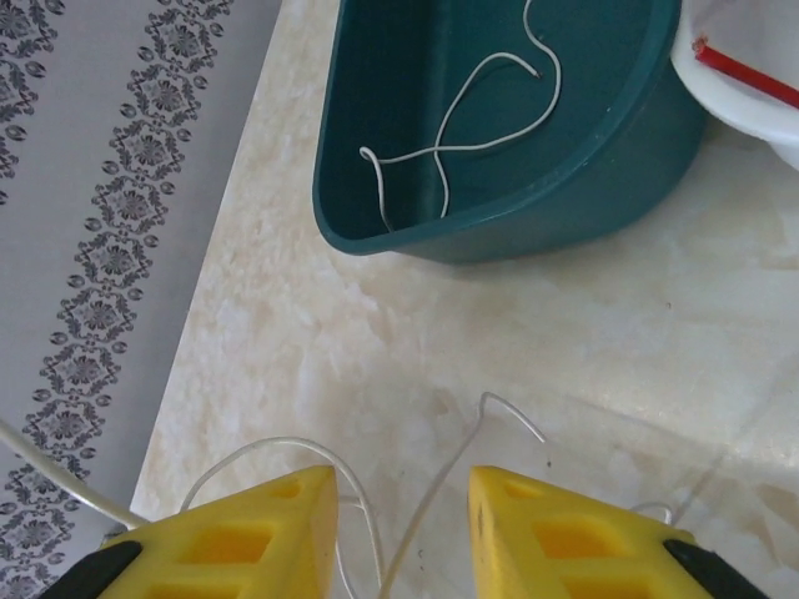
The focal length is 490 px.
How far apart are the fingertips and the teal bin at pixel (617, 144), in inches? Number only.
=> 3.9
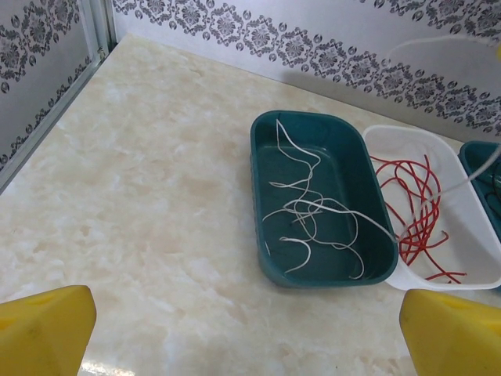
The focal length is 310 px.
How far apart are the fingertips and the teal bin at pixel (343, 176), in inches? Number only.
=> 15.9
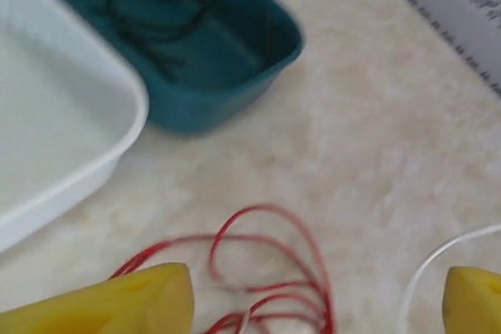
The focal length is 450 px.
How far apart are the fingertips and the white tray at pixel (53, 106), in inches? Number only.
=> 11.8
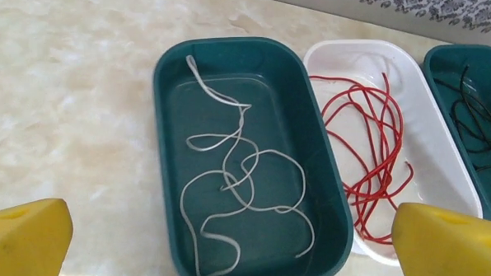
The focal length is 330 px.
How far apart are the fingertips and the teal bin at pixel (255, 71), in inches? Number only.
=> 12.5
